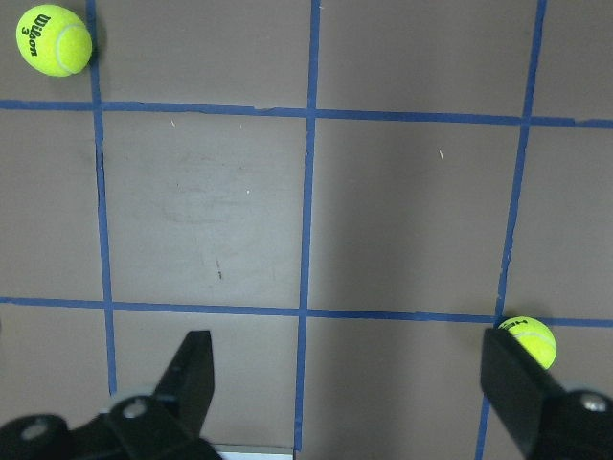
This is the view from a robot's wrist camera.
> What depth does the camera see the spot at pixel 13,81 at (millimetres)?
About 496mm from the camera.
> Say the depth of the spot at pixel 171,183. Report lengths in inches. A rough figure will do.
Estimated at 20in.
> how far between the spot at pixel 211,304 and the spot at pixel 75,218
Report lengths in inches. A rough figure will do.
Around 7in, point to point.
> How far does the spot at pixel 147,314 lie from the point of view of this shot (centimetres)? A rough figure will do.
55cm.
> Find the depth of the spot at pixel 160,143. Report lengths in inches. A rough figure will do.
Somewhere near 20in.
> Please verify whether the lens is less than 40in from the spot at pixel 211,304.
yes
